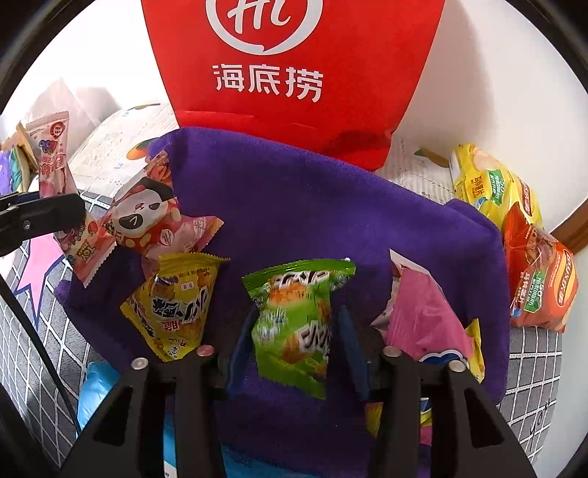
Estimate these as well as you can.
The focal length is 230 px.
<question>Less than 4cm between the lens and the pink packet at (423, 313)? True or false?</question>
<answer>false</answer>
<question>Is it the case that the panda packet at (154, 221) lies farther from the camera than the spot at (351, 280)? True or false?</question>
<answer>false</answer>
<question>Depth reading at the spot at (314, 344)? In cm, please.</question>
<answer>9.7cm</answer>
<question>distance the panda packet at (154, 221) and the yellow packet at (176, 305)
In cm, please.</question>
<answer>5.3cm</answer>
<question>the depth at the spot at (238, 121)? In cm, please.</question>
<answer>17.8cm</answer>
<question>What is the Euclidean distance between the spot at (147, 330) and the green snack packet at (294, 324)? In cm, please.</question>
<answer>9.5cm</answer>
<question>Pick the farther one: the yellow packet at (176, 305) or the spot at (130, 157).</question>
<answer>the spot at (130, 157)</answer>
